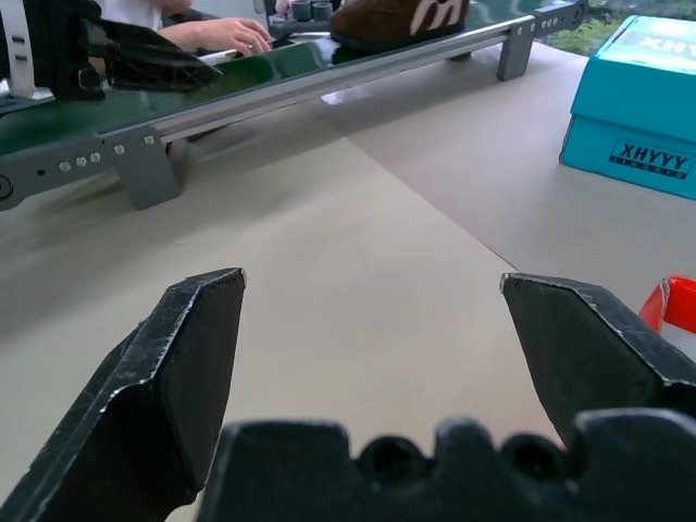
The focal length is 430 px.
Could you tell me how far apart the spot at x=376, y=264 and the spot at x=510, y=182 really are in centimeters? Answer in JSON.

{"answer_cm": 15.6}

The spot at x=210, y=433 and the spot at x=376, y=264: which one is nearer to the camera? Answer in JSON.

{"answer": "spot at x=210, y=433"}

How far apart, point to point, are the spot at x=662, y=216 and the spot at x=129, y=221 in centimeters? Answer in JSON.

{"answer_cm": 41.3}

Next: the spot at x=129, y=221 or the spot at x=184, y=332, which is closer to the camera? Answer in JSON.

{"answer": "spot at x=184, y=332"}

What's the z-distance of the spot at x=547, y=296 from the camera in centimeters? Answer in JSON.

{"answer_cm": 8.4}

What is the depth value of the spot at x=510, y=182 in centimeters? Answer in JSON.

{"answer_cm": 36.9}

